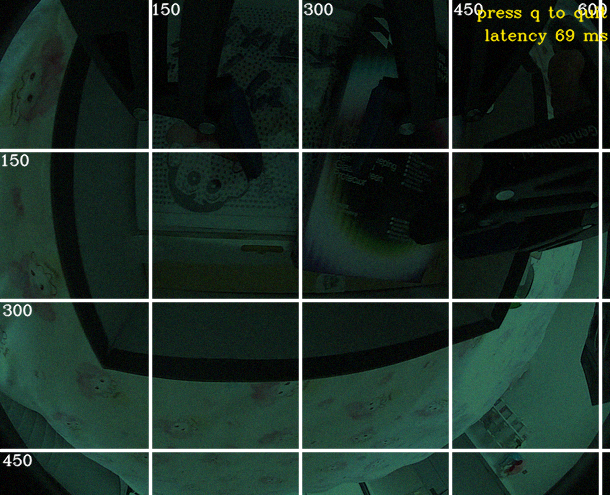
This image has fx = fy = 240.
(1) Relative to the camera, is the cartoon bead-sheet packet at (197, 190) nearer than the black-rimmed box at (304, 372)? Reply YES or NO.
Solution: NO.
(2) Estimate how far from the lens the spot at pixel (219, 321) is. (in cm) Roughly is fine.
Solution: Approximately 13 cm.
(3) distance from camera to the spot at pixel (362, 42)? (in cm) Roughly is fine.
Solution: Approximately 11 cm.
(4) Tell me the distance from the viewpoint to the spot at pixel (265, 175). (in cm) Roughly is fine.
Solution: Approximately 13 cm.
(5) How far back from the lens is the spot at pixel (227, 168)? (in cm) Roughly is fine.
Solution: Approximately 12 cm.
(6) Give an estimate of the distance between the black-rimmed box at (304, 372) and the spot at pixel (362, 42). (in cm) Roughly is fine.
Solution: Approximately 19 cm.
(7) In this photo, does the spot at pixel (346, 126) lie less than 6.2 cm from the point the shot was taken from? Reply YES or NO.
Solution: NO.
